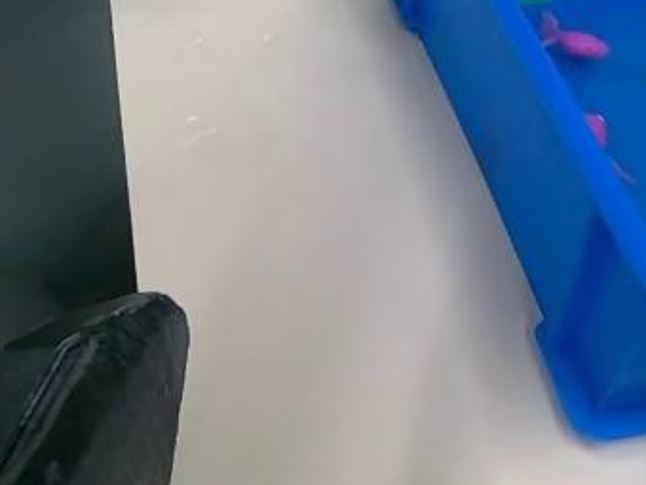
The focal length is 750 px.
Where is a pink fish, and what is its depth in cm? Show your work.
Location: (582, 46)
Opposite edges: (543, 27), (603, 58)
Size in the image = √((603 − 543)² + (58 − 27)²) = 68 px
True size ≈ 3.3 cm
Depth = focal length × true size / size in the image = 750 × 3.3 / 68 = 36.4 cm
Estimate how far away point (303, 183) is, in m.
0.306
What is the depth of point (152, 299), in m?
0.089
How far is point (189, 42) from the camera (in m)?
0.365
